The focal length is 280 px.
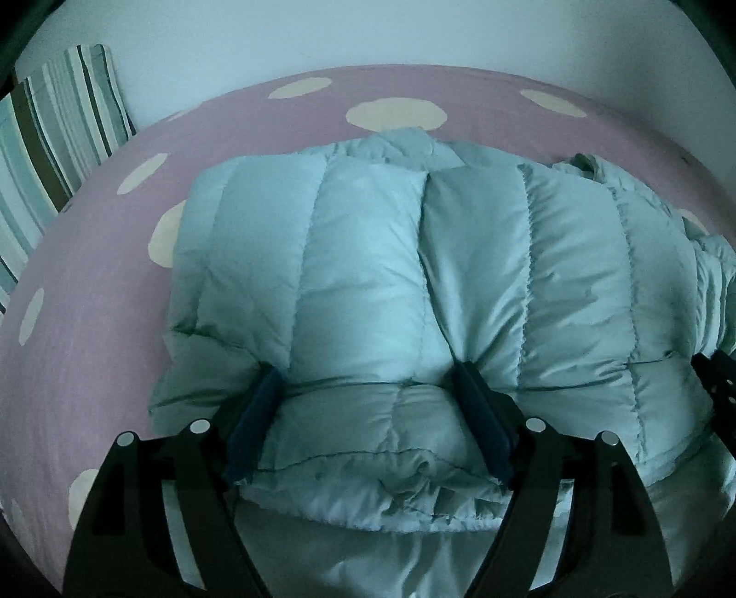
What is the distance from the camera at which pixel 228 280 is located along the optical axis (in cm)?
11.0

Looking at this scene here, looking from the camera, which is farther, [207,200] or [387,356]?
[207,200]

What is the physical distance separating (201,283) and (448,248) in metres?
0.11

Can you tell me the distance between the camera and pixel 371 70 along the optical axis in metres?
0.37

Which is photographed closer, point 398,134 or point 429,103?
point 398,134

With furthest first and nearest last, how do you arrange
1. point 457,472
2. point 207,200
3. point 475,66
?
point 475,66, point 207,200, point 457,472

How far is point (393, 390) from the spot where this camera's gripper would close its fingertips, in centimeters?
3.7

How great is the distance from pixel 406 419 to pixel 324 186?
3.88 inches

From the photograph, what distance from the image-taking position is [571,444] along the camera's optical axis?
61 mm

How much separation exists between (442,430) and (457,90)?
0.39 m

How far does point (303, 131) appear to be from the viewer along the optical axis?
24.8 centimetres

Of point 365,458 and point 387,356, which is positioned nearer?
point 365,458

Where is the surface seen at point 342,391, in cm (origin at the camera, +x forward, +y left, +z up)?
(9.4, 0.8, -3.1)

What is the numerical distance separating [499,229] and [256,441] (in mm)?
120

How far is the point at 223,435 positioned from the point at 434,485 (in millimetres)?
64

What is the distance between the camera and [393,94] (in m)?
0.29

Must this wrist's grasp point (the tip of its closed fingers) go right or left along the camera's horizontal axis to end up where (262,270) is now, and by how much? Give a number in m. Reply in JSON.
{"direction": "left", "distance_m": 0.041}

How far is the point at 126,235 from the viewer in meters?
0.21

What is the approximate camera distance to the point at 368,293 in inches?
4.07

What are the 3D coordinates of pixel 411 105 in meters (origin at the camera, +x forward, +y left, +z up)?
(0.261, -0.051, 0.217)

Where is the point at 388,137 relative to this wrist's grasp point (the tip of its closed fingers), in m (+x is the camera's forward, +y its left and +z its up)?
(0.053, -0.017, 0.153)

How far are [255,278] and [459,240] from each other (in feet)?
0.27

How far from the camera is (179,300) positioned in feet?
0.38

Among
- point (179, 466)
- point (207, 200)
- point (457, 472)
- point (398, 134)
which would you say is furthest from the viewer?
point (398, 134)

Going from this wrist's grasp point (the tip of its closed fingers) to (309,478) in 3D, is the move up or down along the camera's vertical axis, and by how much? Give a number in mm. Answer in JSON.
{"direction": "down", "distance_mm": 22}

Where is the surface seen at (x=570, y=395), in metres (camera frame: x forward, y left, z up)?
(0.083, -0.077, -0.036)

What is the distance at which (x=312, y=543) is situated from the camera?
0.227 feet
